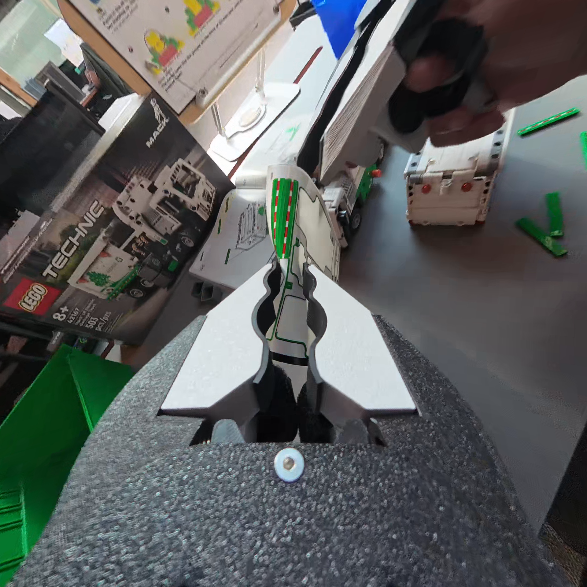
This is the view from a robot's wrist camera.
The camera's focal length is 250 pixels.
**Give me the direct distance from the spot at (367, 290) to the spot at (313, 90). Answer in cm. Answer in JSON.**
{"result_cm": 48.3}

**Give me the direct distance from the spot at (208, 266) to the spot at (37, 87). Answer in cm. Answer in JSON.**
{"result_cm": 382.6}

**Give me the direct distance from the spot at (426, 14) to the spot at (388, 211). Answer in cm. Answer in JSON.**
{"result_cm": 21.2}

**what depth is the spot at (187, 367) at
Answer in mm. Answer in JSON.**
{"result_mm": 75}

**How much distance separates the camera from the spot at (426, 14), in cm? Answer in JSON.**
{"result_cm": 11.3}

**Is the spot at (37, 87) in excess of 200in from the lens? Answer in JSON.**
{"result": false}

